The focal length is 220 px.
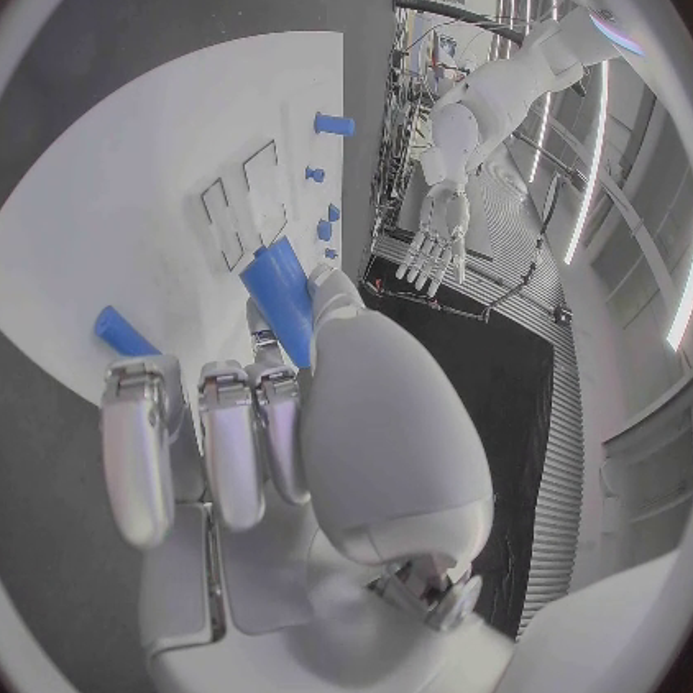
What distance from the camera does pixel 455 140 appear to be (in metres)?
0.269

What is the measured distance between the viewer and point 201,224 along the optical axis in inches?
4.57

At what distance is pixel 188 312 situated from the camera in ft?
0.421

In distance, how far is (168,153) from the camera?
0.077 m

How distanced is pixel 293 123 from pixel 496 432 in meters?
1.370

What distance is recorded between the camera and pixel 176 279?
0.366 ft

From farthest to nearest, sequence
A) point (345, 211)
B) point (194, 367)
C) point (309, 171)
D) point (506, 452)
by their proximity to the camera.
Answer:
point (506, 452)
point (345, 211)
point (309, 171)
point (194, 367)

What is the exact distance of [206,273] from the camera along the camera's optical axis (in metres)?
0.135

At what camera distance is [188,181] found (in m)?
0.096

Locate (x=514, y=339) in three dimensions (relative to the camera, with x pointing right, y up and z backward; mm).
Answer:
(1045, 28, -1155)

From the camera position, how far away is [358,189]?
1.579ft

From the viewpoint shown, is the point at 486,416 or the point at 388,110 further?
the point at 486,416

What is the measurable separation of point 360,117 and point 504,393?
4.238ft

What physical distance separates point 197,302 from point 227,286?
0.031m

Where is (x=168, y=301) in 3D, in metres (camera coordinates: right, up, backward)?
(-0.112, 0.022, -0.110)

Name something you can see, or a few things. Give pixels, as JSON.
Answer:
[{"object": "loose blue bar", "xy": [125, 332]}]

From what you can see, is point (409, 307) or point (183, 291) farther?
point (409, 307)

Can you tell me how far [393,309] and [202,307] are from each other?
3.649 feet
